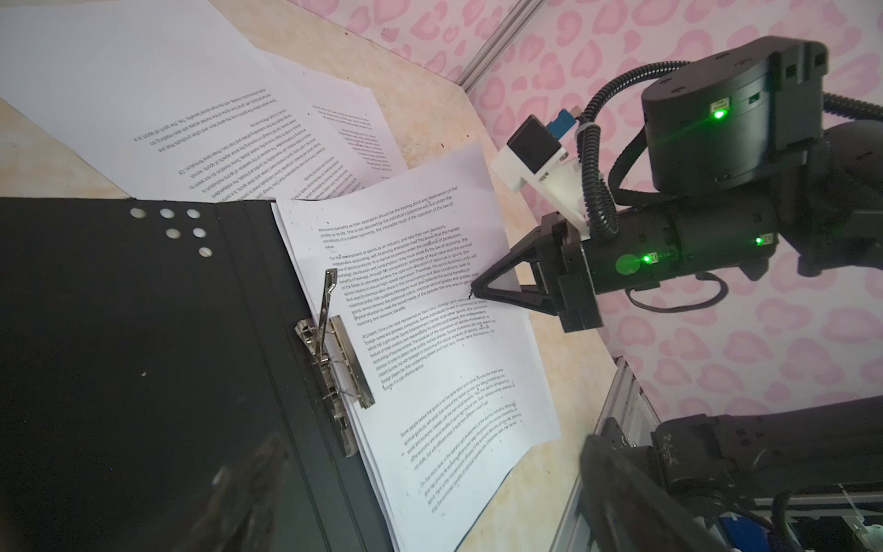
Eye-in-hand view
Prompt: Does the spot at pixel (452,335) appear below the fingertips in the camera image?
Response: no

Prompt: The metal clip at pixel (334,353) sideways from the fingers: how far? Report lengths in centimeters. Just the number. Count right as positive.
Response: -7.0

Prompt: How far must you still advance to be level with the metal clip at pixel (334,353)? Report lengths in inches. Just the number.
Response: 4.8

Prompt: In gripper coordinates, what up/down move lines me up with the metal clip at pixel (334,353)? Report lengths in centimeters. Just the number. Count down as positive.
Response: 6.5

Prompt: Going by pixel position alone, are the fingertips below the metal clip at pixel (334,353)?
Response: yes

